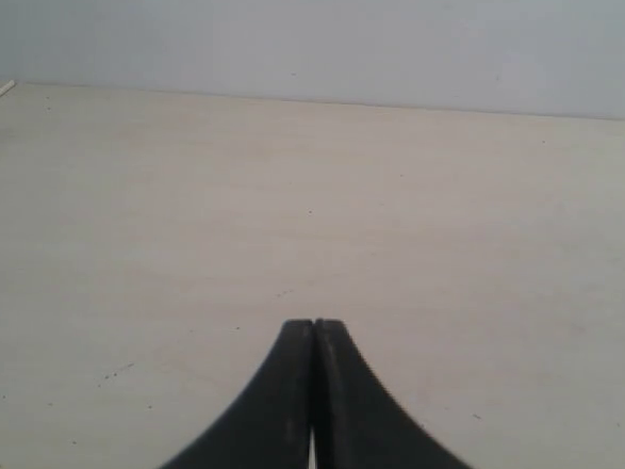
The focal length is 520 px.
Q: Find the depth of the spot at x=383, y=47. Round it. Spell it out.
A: Sixty-one centimetres
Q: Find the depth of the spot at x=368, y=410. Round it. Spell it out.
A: Eight centimetres
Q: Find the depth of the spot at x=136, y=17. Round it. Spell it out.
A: Sixty centimetres
